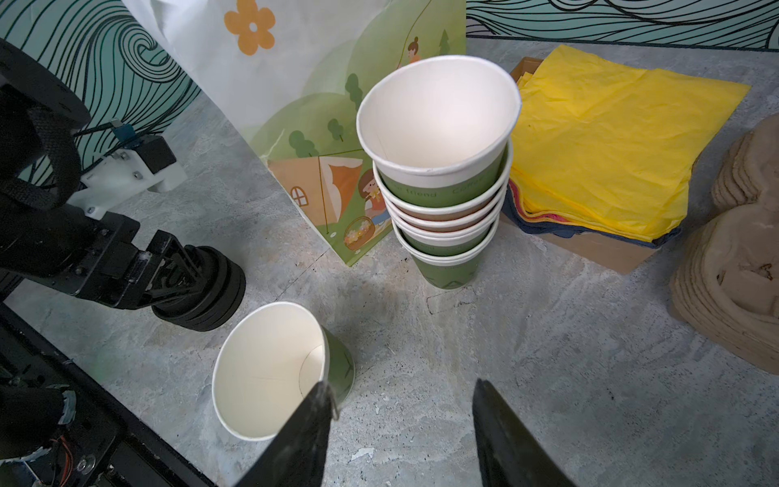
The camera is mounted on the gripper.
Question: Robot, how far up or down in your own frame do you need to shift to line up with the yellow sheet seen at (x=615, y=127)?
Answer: 5.6 cm up

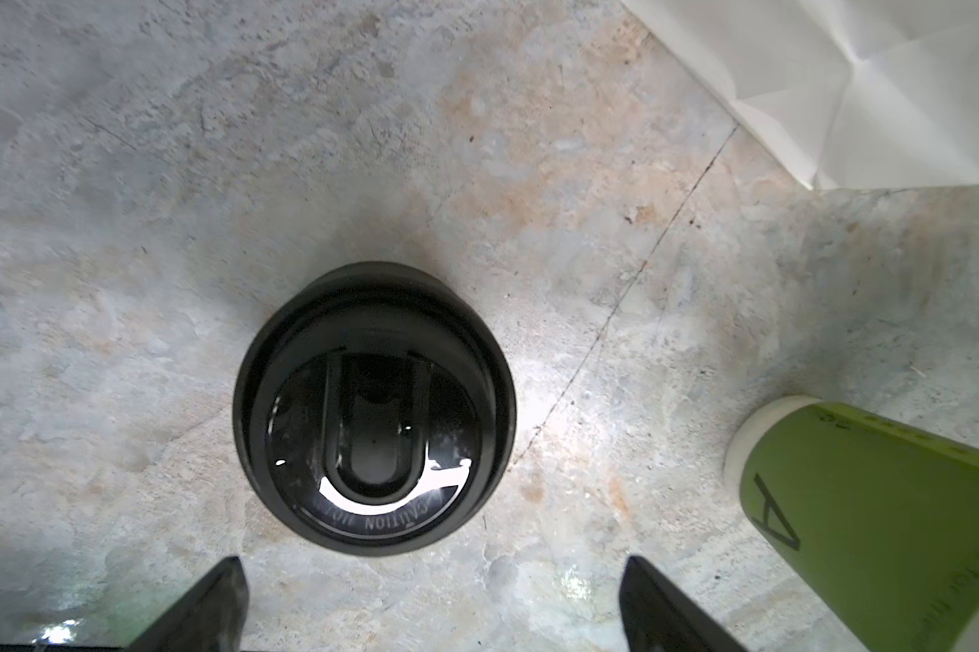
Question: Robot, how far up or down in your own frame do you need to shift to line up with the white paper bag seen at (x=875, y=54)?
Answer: 9.8 cm up

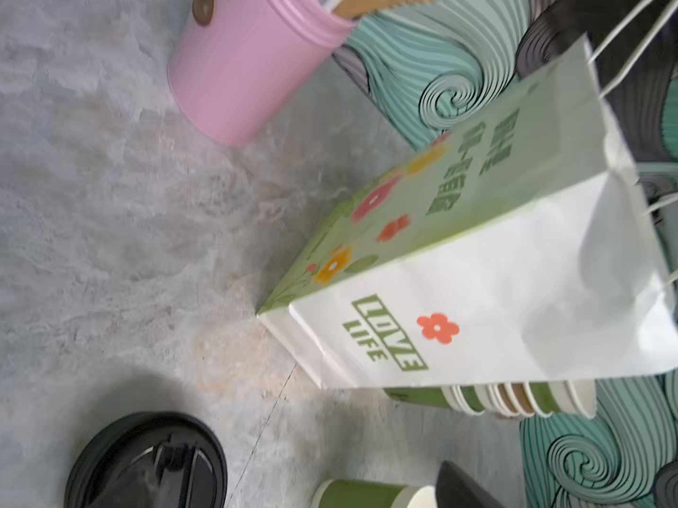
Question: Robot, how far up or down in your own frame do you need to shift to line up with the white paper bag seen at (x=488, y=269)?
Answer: 2.1 cm up

